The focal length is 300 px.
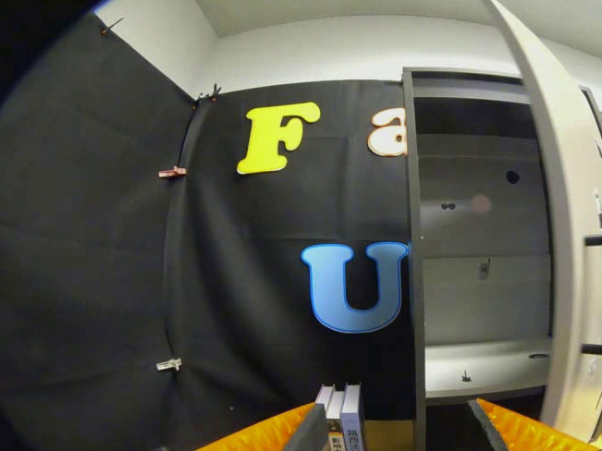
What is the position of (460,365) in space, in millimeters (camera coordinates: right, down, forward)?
(298, 312, 463)

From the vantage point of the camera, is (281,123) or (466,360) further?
(281,123)

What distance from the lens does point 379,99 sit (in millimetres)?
994

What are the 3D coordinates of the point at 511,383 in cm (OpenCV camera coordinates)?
(32.9, 29.7, 33.5)

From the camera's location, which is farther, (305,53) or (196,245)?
(305,53)

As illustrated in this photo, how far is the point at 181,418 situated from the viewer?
728mm

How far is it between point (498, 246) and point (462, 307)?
20.3cm

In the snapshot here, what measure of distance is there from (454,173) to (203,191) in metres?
0.778

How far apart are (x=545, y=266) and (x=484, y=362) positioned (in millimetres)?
363

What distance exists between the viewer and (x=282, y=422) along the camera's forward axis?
116 mm

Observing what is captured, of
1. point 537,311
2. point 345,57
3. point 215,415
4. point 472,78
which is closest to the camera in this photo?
point 472,78

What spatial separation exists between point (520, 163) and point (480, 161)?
0.119 metres

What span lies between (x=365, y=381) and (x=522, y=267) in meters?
0.609

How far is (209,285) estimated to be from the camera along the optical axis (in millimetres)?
943

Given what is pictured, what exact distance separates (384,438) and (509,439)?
806 mm

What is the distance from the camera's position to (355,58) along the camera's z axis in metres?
1.054

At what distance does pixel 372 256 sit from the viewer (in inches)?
33.50

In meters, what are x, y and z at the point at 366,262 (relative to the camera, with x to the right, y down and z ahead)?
(0.190, 0.124, 0.854)

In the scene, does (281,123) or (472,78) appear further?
(281,123)

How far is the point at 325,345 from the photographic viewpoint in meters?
0.846

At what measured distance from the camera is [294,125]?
0.999 metres

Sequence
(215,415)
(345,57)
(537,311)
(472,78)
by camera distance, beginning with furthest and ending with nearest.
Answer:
(345,57), (215,415), (537,311), (472,78)

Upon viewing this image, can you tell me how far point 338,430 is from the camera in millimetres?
445
